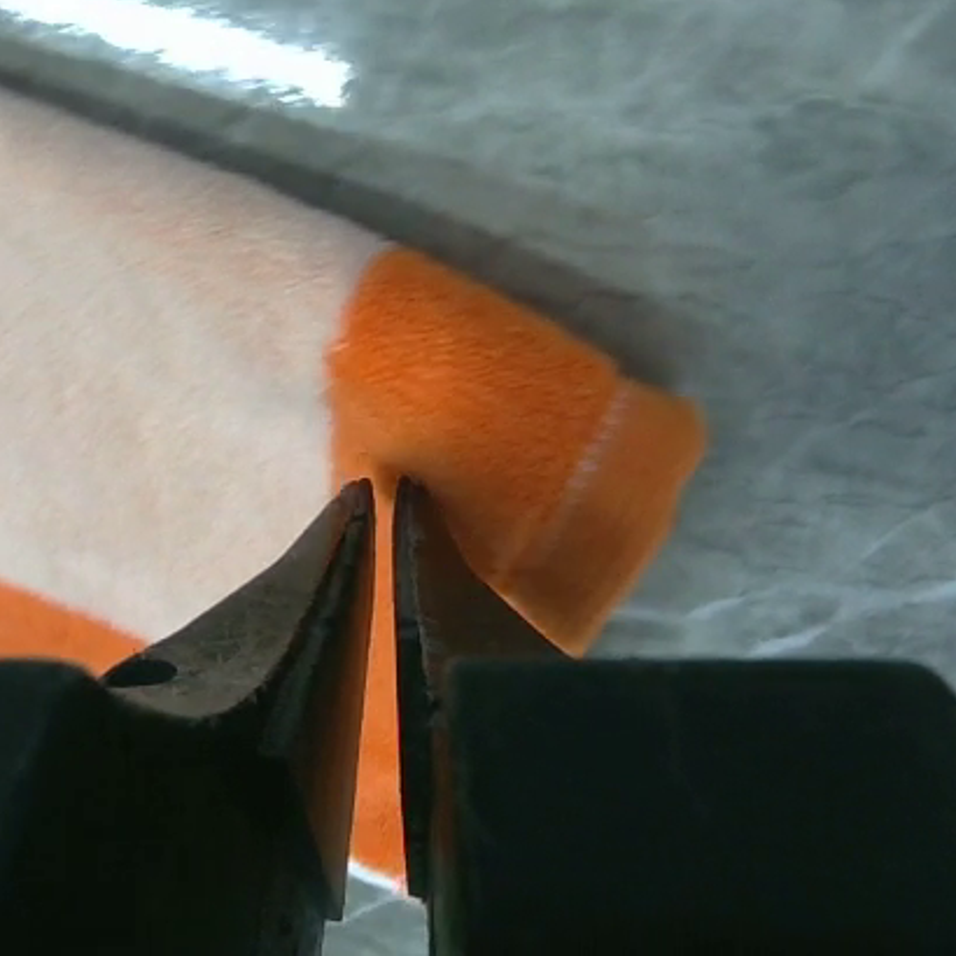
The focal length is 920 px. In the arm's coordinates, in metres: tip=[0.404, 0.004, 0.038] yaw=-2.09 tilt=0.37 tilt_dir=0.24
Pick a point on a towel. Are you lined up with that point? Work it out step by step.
Towel: at (10, 378)
Going straight down, the gripper lands at: (396, 472)
Offset right in the image ≈ -0.084 m
Offset up in the image ≈ -0.002 m
Image right, in the arm's axes = (cos(yaw), sin(yaw)) = (cos(-2.09), sin(-2.09)) = (-0.496, -0.868)
Image up, in the arm's axes = (-sin(yaw), cos(yaw)) = (0.868, -0.496)
Move = offset right * image right + offset up * image up = -0.084 * (-0.496, -0.868) + (-0.002) * (0.868, -0.496) = (0.040, 0.074) m
New position = tip + move = (0.404, 0.004) + (0.040, 0.074) = (0.444, 0.078) m
Distance to move = sqrt(0.040^2 + 0.074^2) = 0.084 m
Lined up (within 0.02 m)? 0.084 >= 0.02, so no
